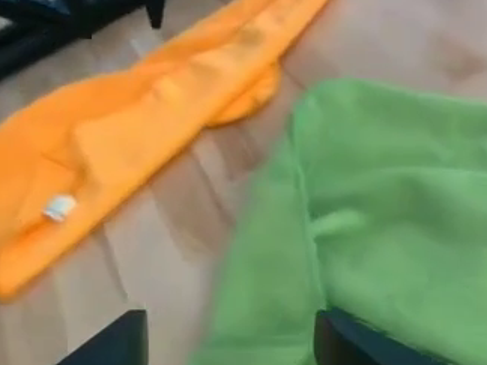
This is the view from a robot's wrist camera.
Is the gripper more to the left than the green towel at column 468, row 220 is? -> Yes.
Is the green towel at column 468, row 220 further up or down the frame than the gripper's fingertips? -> The green towel at column 468, row 220 is further up in the frame.
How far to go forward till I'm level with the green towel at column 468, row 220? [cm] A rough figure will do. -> 18 cm forward.
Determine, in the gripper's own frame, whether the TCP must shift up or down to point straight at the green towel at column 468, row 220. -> Shift down.
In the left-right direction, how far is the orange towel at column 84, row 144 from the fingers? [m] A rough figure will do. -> Around 0.10 m left.
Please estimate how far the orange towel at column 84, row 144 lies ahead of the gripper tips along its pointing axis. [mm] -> Roughly 313 mm.
